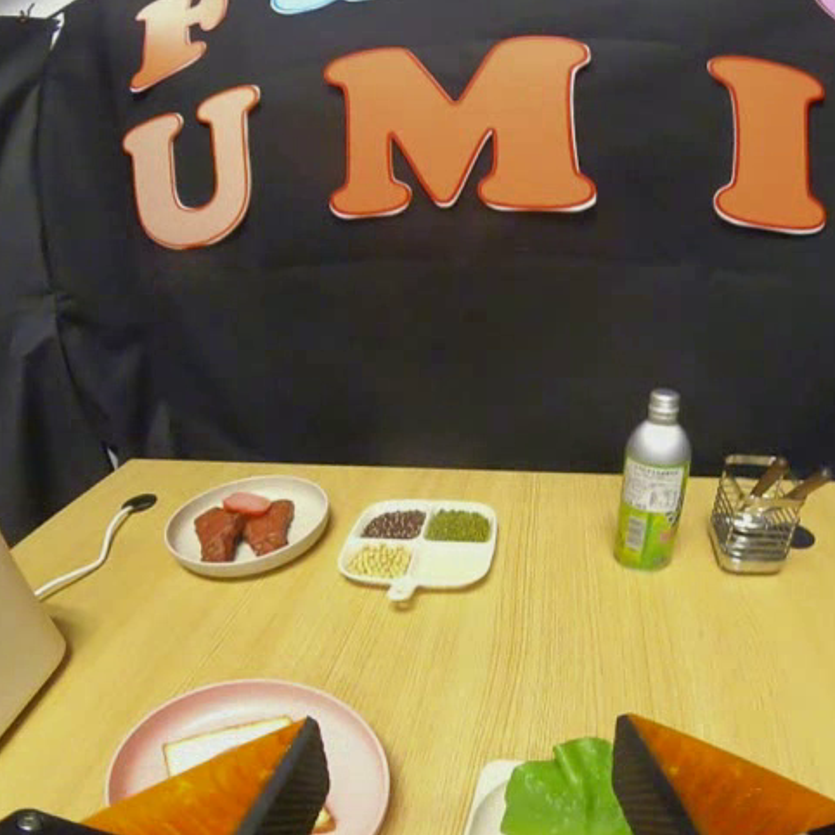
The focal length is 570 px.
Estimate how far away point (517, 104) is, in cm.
56.5
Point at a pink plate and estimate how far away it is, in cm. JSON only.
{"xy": [217, 705], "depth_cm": 39.0}
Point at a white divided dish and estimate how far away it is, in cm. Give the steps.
Pixel: (447, 563)
Edges: (340, 550), (494, 550)
Span in the image = 494 - 340 = 154 px
Real span ≈ 16.8 cm
Distance = focal length * real span / span in the image = 570 * 16.8 / 154 = 62.2 cm
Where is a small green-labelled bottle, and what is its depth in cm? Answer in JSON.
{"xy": [655, 472], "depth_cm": 50.7}
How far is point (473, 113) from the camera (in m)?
0.582
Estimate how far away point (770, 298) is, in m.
0.644
